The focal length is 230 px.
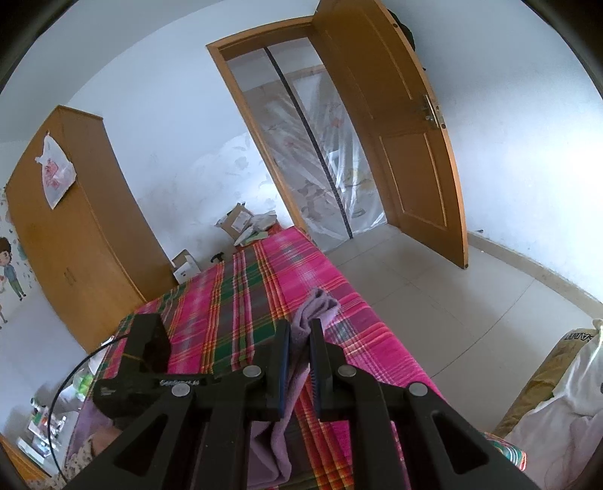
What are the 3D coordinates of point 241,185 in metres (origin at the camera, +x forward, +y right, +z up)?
(1.502, -0.399, 0.547)

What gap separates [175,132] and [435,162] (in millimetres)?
1657

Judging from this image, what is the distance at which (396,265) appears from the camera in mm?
1546

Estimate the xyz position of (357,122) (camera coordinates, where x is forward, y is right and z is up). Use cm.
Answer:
(162.8, 48.1, 118.3)

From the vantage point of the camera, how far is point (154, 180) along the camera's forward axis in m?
1.338

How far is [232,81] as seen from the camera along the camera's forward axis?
118.7 cm

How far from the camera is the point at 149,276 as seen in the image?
1.203 meters

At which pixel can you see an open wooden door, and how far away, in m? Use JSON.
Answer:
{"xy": [400, 132], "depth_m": 1.169}

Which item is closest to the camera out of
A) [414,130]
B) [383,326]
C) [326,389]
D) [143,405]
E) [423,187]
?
[326,389]

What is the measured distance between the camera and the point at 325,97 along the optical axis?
1.621 meters

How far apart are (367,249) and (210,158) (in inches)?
56.09

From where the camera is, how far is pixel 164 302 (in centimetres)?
70.0

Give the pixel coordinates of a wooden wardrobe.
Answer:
[64, 226]

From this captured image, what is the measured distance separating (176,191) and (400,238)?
1.783 m

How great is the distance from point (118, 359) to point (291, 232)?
0.678 m

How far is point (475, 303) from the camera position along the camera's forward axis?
948 millimetres

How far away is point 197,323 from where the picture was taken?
18.48 inches

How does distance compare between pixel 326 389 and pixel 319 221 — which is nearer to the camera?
pixel 326 389

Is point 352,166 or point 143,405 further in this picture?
point 352,166

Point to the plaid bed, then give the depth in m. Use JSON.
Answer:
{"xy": [245, 302], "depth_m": 0.467}
